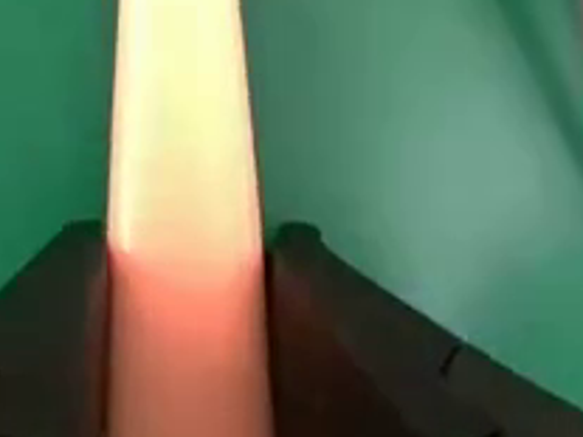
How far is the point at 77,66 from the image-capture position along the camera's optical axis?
0.371 ft

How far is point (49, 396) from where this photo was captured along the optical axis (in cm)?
6.6

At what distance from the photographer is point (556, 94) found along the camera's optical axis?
12.3 cm

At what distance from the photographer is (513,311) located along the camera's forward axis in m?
0.124

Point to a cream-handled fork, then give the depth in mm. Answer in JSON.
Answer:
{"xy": [176, 23], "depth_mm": 99}

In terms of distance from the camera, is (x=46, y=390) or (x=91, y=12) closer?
(x=46, y=390)

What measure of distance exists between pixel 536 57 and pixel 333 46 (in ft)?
0.083

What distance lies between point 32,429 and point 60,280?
2.6 centimetres

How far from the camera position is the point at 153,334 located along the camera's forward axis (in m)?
0.097

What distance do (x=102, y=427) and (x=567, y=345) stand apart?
60 mm

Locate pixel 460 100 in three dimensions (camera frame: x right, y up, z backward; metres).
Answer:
(0.021, 0.015, -0.121)

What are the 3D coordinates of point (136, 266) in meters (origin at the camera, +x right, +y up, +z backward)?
(-0.017, -0.005, -0.098)

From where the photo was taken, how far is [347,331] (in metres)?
0.081

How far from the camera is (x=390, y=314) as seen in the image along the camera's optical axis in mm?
85

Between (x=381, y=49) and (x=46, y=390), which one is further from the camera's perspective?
(x=381, y=49)

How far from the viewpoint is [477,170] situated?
12.2 centimetres
